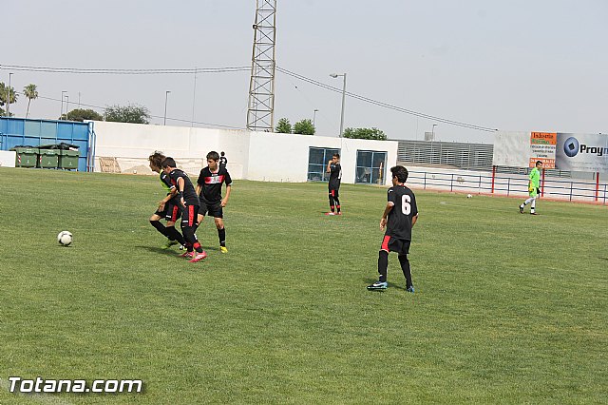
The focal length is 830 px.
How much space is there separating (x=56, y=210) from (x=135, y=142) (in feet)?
132

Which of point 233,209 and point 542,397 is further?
point 233,209

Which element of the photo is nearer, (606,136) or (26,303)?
(26,303)

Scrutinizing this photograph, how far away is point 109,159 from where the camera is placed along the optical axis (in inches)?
2351

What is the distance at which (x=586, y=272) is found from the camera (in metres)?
15.4

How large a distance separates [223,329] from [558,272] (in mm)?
8352

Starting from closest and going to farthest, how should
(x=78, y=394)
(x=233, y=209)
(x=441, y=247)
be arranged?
(x=78, y=394), (x=441, y=247), (x=233, y=209)

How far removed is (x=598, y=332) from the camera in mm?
9836

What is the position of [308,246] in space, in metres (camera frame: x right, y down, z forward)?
(0.09, 0.90, 16.91)

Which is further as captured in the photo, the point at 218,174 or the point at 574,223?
the point at 574,223

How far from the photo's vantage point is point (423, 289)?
12344 millimetres

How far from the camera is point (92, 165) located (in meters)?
59.8

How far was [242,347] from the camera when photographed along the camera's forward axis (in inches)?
320

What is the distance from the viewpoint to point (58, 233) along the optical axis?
54.5 feet

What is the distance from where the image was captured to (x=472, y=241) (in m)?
20.3

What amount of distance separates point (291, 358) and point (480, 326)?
3.03 metres

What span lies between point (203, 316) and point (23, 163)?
1965 inches

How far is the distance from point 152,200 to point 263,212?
4462 mm

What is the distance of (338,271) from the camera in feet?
44.7

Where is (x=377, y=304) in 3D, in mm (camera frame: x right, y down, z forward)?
(966, 1341, 10906)

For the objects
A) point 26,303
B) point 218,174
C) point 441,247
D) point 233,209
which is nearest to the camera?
point 26,303

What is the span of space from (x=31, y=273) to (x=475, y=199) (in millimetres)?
38313

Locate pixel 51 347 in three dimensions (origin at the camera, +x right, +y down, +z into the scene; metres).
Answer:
(-2.32, 1.33, 7.65)
